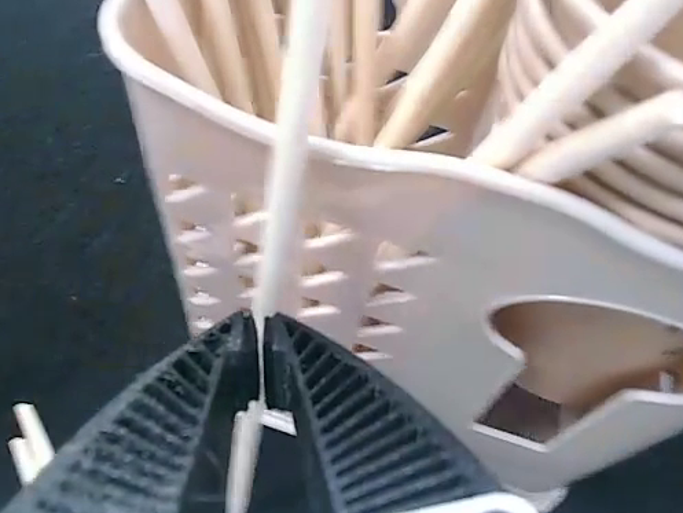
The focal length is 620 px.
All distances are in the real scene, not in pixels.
Between the spot at pixel (73, 180) and the spot at pixel (118, 325), what's the distance? A rough figure will do. The segment joining the spot at pixel (73, 180) and the spot at pixel (118, 325) has a length of 77 mm.
For this image, determine the depth of the spot at pixel (73, 180). A rough figure will do. The z-distance from the camera to the spot at pixel (73, 180) is 274 mm.
Between the spot at pixel (138, 173) and the spot at pixel (371, 273), which is at greater depth? Of the spot at pixel (138, 173) and the spot at pixel (371, 273), the camera is farther from the spot at pixel (138, 173).
distance from camera to the spot at pixel (98, 281)? A rough figure will do. The estimated depth of the spot at pixel (98, 281) from the camera is 249 mm.
